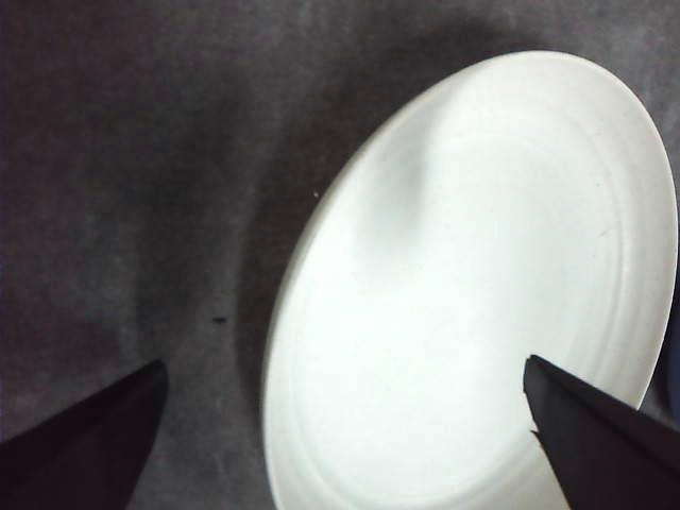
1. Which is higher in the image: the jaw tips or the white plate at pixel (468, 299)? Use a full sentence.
In the image, the white plate at pixel (468, 299) appears higher than the jaw tips.
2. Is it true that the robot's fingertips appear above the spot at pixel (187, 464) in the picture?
Yes.
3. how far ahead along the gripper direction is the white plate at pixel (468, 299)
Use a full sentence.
Projected onto the approach axis, the distance from the fingertips to the white plate at pixel (468, 299) comes to 0.065 metres.
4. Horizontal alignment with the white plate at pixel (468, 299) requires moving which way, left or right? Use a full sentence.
From the hand's current position, the white plate at pixel (468, 299) is to the right.
